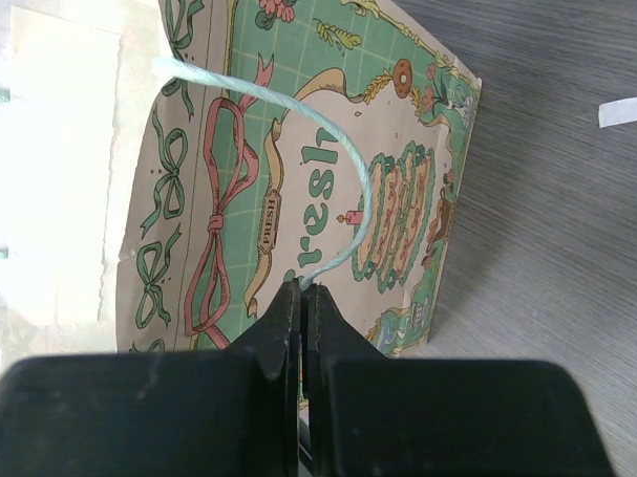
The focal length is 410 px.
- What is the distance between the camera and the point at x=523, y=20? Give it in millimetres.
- 279 millimeters from the camera.
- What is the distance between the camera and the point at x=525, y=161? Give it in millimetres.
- 282 millimeters from the camera.
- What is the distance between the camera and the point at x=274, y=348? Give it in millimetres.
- 85 millimeters from the camera.
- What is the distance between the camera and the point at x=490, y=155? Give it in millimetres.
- 297 millimeters from the camera.
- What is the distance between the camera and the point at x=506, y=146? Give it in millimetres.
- 290 millimeters from the camera.
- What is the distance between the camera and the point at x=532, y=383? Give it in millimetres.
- 33 millimeters from the camera.
